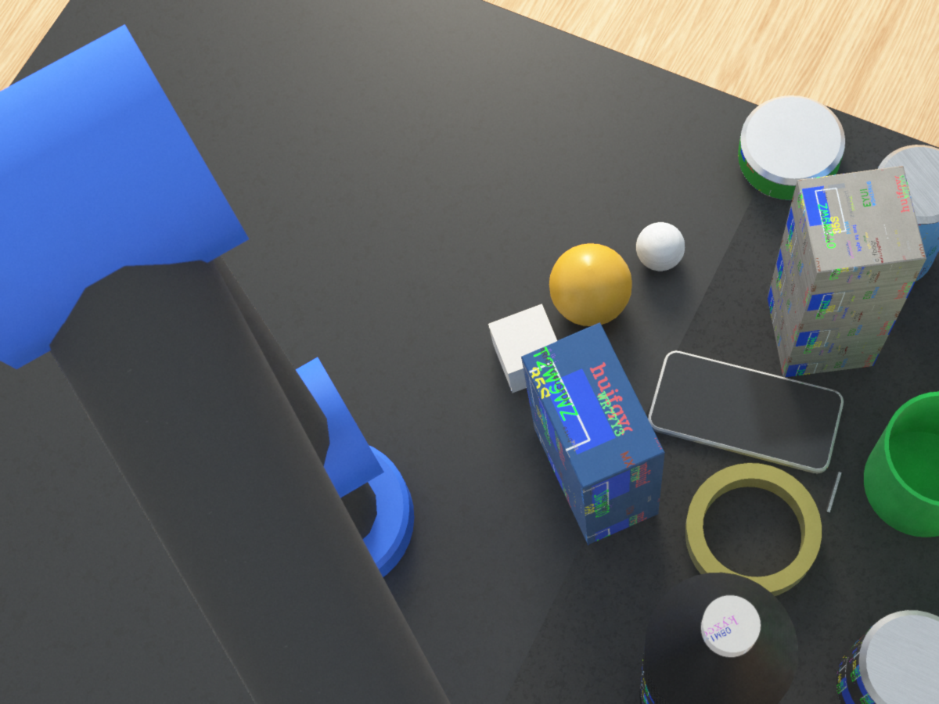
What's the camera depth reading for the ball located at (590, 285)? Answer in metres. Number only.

1.067

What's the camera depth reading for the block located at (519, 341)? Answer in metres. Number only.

1.075

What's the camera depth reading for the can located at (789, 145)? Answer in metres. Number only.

1.123

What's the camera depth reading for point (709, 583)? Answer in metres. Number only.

0.788

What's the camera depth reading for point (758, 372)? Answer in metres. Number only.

1.084

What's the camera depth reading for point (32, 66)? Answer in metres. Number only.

1.274

